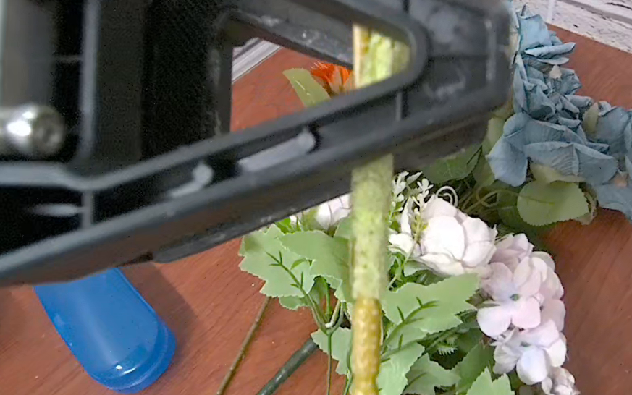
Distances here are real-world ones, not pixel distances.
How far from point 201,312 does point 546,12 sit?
0.476m

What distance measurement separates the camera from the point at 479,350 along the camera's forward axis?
0.298m

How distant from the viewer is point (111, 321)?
0.373 m

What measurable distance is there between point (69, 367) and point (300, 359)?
0.190 meters

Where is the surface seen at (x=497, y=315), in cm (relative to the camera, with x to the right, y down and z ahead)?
(10.3, 6.2, 26.8)

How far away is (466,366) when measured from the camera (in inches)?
11.69

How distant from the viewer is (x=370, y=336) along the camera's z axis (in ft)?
0.273

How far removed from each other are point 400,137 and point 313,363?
1.014 ft

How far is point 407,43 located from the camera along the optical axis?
7.2 centimetres

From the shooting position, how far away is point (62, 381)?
0.400 m

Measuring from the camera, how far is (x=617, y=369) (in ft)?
0.979

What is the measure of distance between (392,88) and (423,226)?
0.649ft

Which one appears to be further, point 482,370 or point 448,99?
point 482,370

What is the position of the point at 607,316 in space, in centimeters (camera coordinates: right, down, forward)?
(20.1, 7.6, 31.9)

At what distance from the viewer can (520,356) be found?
265 mm

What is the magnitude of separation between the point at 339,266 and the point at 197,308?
0.594ft

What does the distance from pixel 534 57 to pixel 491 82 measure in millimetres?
308

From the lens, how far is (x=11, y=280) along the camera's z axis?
0.069 meters

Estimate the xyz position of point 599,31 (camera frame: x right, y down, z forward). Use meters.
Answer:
(0.308, -0.169, 0.496)
